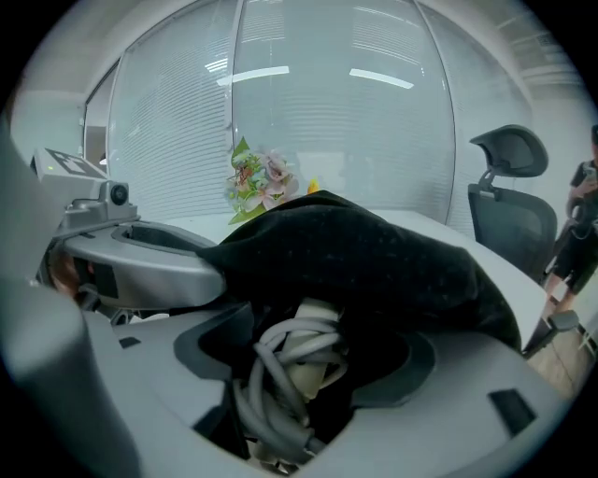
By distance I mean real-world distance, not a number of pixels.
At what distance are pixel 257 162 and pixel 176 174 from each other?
0.62 metres

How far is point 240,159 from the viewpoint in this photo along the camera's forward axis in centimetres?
22.4

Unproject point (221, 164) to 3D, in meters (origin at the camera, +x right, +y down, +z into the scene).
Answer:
(-0.332, -0.294, 0.510)

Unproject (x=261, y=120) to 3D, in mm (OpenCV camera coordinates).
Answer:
(-156, -449, 454)

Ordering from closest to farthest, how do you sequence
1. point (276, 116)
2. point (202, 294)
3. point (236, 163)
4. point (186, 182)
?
point (202, 294) < point (236, 163) < point (276, 116) < point (186, 182)

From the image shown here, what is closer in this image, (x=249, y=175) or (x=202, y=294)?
(x=202, y=294)

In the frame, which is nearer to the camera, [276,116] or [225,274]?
[225,274]

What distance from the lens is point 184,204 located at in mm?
571

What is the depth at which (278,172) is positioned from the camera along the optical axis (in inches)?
8.77

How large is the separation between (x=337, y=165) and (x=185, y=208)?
2.431 ft

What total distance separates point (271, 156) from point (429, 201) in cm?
78.1

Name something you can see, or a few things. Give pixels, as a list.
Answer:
- bag (374, 251)

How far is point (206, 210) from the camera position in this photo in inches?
22.88

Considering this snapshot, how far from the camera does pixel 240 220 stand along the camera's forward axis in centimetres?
22.1

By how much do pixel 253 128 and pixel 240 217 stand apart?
1.548 feet

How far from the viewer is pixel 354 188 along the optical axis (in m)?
0.56

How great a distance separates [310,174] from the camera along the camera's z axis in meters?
0.54

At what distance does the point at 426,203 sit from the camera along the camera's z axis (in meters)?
0.56
